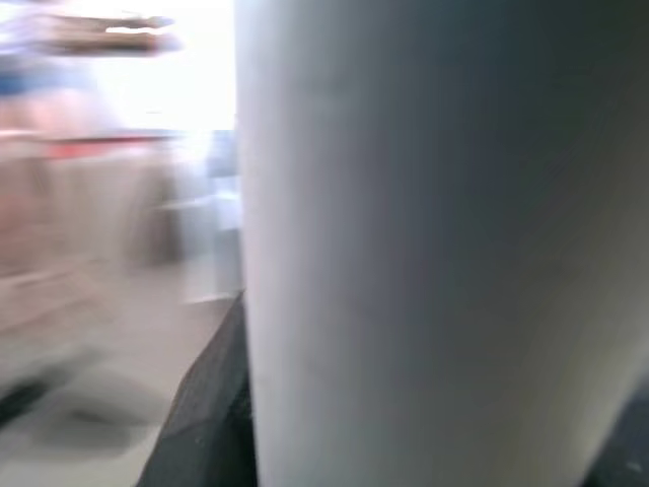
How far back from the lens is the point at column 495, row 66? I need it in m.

0.045 m

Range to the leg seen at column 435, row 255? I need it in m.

0.051 m

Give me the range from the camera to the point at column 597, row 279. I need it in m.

0.054 m

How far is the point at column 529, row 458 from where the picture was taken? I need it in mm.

65 mm

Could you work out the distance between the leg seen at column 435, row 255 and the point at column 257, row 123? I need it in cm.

3.1 cm

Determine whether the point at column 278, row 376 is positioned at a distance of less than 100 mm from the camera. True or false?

True

